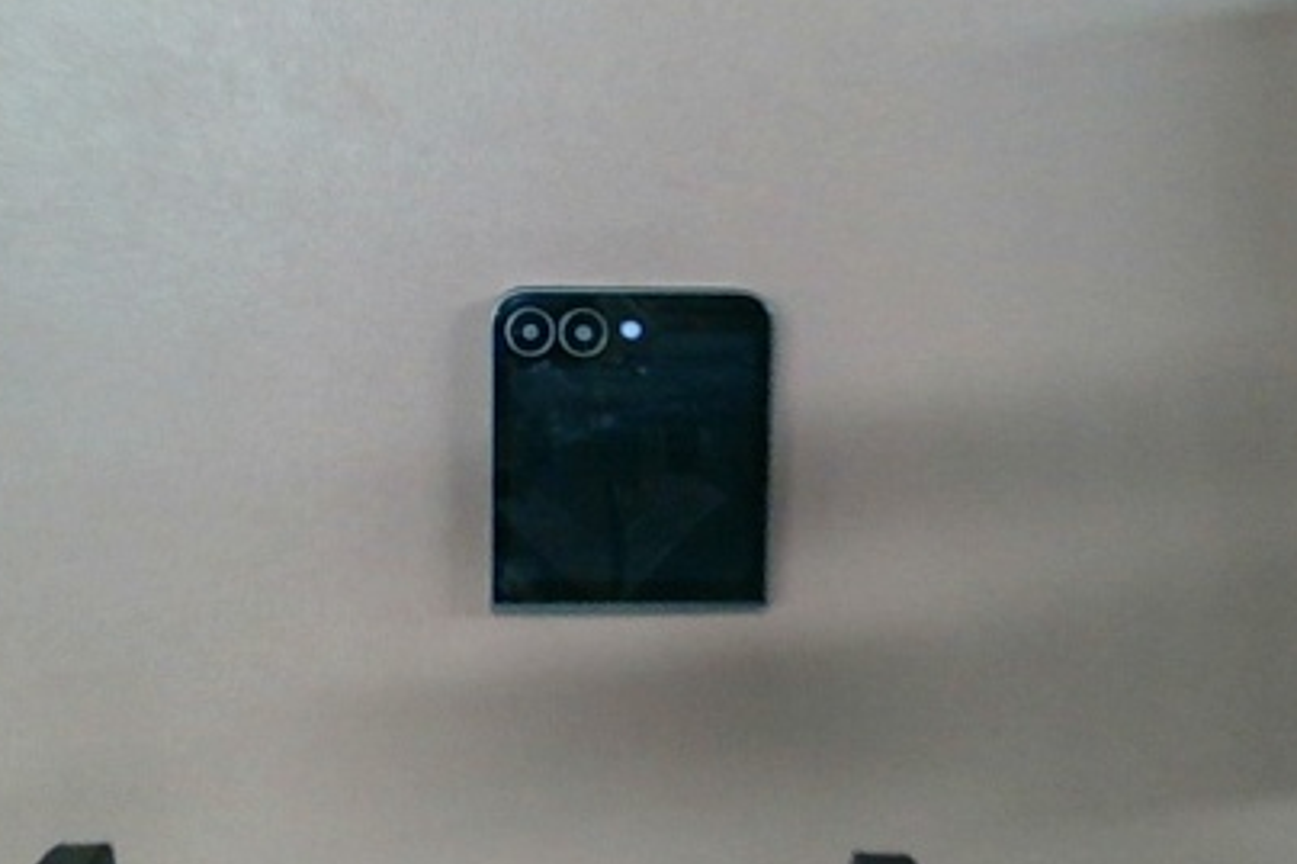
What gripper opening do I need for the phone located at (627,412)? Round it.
7 cm or so.
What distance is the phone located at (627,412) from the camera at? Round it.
Roughly 32 cm.
